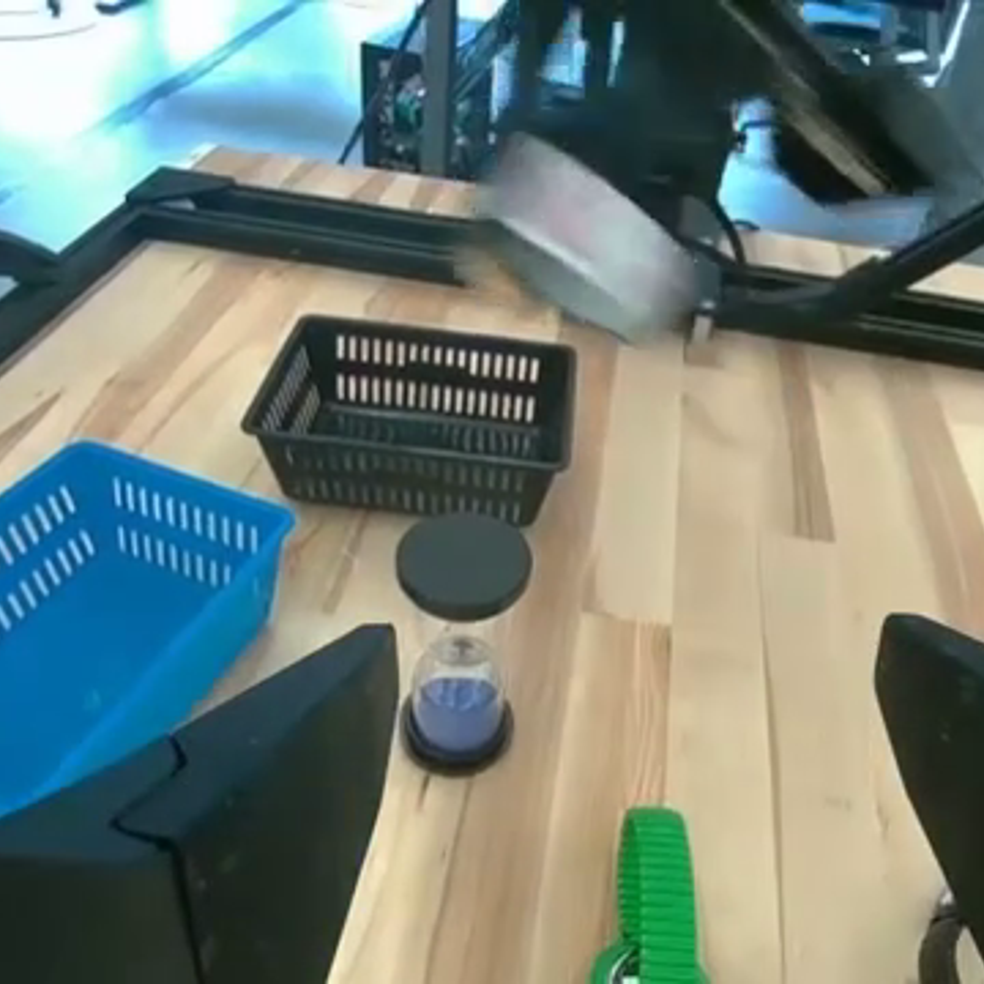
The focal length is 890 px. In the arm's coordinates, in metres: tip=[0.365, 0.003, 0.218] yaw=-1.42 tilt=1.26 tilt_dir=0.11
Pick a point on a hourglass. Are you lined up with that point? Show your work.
Hourglass: at (463, 651)
Going straight down, the gripper lands: below the picture
Gap right in the picture ≈ -0.032 m
Gap up in the picture ≈ 0.147 m
Picture right, in the arm's axes = (cos(yaw), sin(yaw)) = (cos(-1.42), sin(-1.42)) = (0.150, -0.989)
Picture up, in the arm's axes = (-sin(yaw), cos(yaw)) = (0.989, 0.150)
Move = gap right × picture right + gap up × picture up = -0.032 × (0.150, -0.989) + 0.147 × (0.989, 0.150) = (0.141, 0.054) m
Target = tip + move = (0.365, 0.003) + (0.141, 0.054) = (0.506, 0.057) m
Distance to move = √(0.141² + 0.054²) = 0.151 m
Lined up (within 0.02 m)? 0.151 ≥ 0.02, so no
